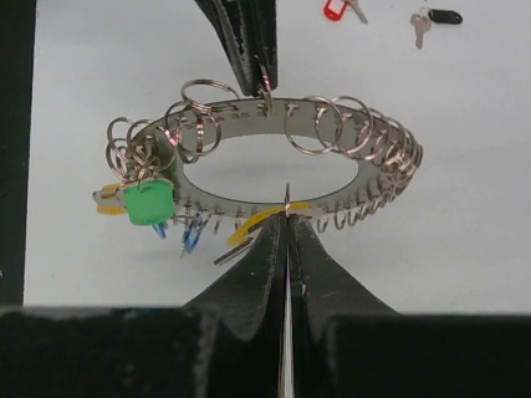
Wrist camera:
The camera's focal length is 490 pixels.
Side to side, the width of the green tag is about 2 cm.
